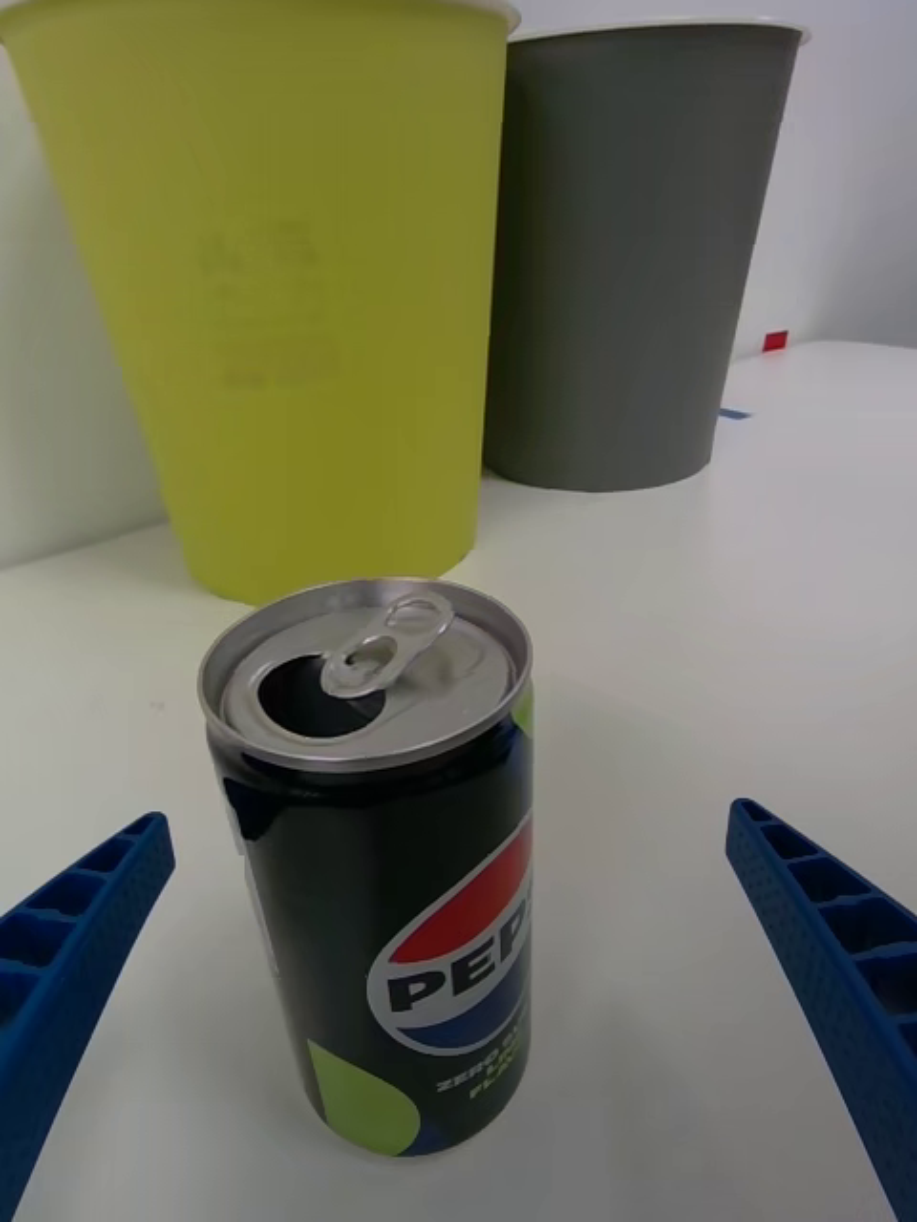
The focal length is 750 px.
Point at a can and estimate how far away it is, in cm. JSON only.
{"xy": [383, 860], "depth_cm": 10.5}
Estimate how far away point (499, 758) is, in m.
0.11
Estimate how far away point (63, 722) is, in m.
0.29
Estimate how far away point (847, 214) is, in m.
0.77
